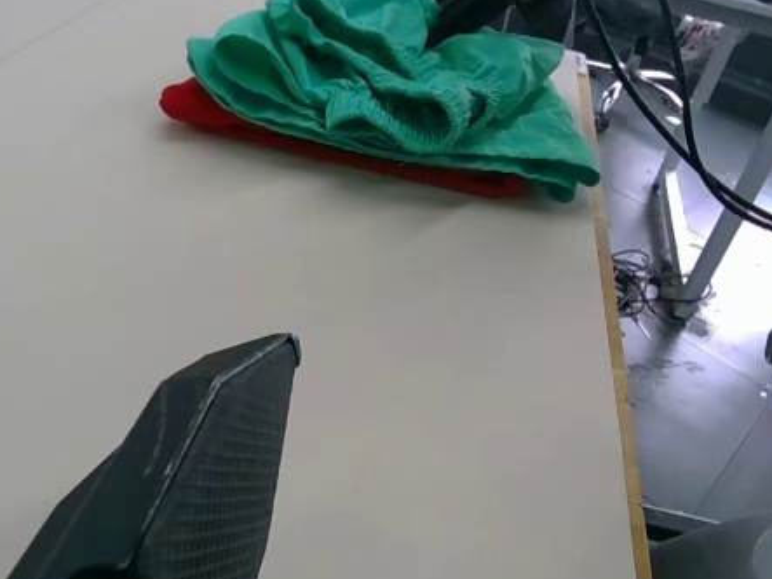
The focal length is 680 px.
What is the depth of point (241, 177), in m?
0.361
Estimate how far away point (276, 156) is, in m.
0.386
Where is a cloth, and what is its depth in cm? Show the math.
Pixel: (333, 67)
Endpoints: (223, 26), (568, 107)
Apparent size = sqrt((568 - 223)^2 + (107 - 26)^2) = 354 px
Real size: about 20.9 cm
Distance = focal length * real size / apparent size = 680 * 20.9 / 354 = 40.1 cm
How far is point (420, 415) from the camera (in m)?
0.264
